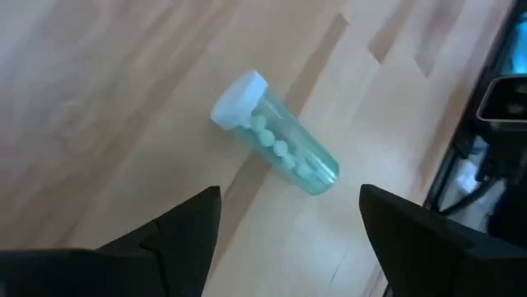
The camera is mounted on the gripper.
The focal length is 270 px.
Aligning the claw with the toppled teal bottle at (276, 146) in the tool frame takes 0.006 m to the left and 0.018 m up.
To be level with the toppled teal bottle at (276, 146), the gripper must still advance 0.012 m.
